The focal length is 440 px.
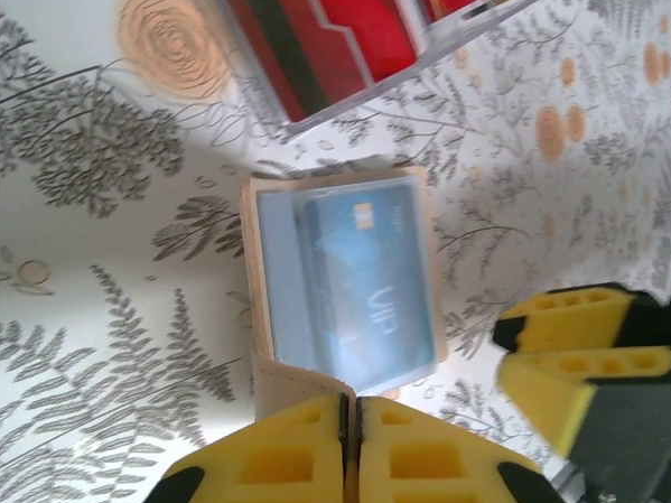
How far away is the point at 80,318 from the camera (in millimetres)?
139

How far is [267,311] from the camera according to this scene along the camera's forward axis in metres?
0.167

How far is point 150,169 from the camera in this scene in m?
0.151

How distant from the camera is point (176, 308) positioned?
6.18 inches

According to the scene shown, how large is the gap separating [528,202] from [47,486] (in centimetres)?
29.3

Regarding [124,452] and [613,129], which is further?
[613,129]

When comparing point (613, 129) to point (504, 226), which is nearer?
point (504, 226)

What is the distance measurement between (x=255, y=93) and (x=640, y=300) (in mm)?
198

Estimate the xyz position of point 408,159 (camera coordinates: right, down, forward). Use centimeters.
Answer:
(3.8, -4.7, 22.5)

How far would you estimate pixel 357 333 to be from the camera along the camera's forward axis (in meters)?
0.189

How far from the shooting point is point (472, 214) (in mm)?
258

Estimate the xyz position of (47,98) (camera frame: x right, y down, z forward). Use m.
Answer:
(-0.087, -0.047, 0.133)

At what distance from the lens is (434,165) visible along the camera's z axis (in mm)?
237

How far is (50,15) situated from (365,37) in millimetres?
98

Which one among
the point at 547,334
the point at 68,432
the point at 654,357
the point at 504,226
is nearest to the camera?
the point at 68,432

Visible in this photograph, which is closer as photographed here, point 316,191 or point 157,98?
point 157,98

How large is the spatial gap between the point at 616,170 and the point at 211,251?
375 millimetres

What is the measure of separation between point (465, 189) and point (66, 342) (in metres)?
0.209

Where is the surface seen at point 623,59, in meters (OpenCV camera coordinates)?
(0.257, -0.171, 0.384)

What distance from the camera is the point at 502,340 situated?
0.715 ft

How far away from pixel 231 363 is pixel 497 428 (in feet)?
0.647

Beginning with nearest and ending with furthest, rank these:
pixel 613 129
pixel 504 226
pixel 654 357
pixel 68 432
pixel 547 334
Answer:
pixel 68 432 < pixel 654 357 < pixel 547 334 < pixel 504 226 < pixel 613 129

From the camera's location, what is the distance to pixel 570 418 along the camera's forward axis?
16.1 cm
